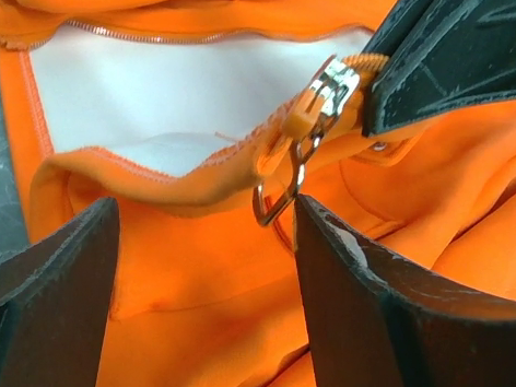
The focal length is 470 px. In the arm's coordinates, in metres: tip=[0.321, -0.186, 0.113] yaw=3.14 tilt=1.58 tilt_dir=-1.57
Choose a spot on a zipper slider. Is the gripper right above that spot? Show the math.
Zipper slider: at (315, 114)
Spot straight below the gripper: (143, 312)
Offset right in the picture: about 0.005 m
Offset up in the picture: about -0.012 m, after correcting for the viewing angle (in raw pixels, the point is above the landing spot)
Picture right, in the arm's axes = (cos(yaw), sin(yaw)) = (cos(3.14), sin(3.14)) = (-1.000, 0.002)
Picture up, in the arm's axes = (-sin(yaw), cos(yaw)) = (-0.002, -1.000)
Move = offset right * picture right + offset up * picture up = 0.005 * (-1.000, 0.002) + (-0.012) * (-0.002, -1.000) = (-0.005, 0.012) m
Target = tip + move = (0.321, -0.186) + (-0.005, 0.012) = (0.316, -0.174) m
Distance to move = sqrt((-0.005)^2 + 0.012^2) = 0.013 m
Lined up (within 0.02 m)? 0.013 < 0.02, so yes
